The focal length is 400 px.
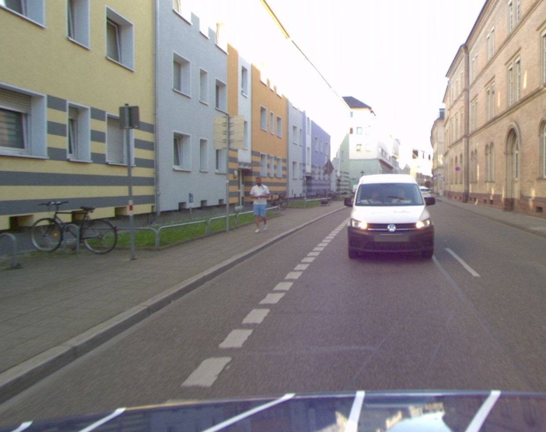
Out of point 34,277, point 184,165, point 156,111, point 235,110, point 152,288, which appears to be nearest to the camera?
point 152,288

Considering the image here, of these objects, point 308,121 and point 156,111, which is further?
point 308,121

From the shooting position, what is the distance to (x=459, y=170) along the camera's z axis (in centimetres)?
3238

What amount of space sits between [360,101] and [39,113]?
6543 centimetres

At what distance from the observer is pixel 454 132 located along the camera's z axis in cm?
3832

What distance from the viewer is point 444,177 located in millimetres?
52614

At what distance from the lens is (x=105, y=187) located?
1169 centimetres

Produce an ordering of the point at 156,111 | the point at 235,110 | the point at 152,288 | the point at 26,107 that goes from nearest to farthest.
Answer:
the point at 152,288 < the point at 26,107 < the point at 156,111 < the point at 235,110

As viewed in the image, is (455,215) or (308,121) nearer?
(455,215)

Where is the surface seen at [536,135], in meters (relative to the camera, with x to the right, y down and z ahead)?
(12.38, -3.75, 16.35)

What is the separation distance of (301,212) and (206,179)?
632 centimetres

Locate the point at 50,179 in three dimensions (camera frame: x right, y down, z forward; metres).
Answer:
(-4.57, -0.82, 9.89)

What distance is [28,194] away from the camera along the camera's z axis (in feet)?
30.8

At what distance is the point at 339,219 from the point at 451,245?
8.28 meters

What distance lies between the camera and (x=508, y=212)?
20115 mm

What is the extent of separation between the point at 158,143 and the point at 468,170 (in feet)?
90.9

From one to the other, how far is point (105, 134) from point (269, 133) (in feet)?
45.9

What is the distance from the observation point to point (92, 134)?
36.4 ft

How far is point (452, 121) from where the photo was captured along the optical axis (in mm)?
39903

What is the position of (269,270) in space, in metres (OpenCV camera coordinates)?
(0.04, 1.07, 8.28)

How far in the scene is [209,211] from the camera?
18.0m

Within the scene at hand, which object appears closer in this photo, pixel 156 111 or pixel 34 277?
pixel 34 277

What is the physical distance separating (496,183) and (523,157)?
5.60 metres
